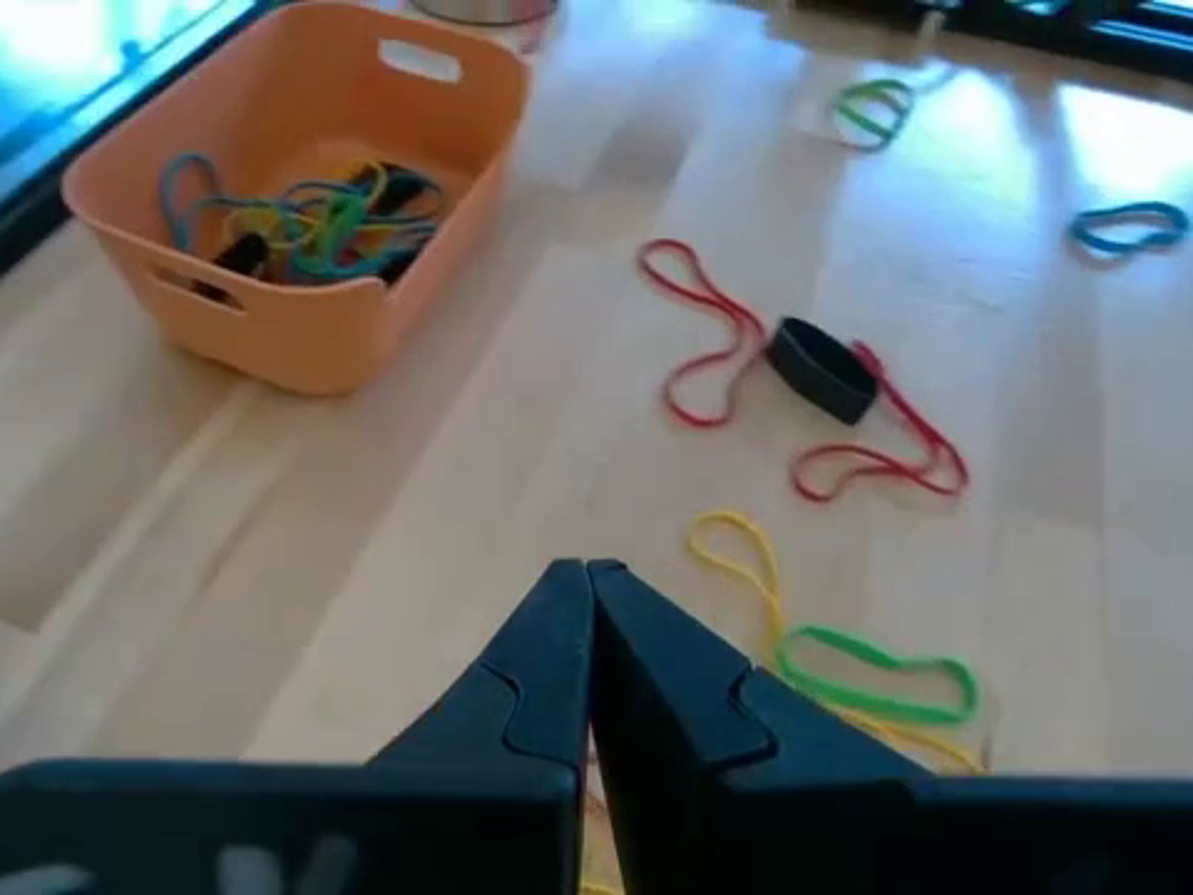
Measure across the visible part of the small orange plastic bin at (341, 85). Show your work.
Physical span ≈ 21.6 cm
Edges: (156, 319), (507, 50)
Span in the image = √((507 - 156)² + (319 - 50)²) = 442 px
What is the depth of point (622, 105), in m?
0.52
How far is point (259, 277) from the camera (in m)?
0.39
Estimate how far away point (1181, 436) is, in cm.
37.4
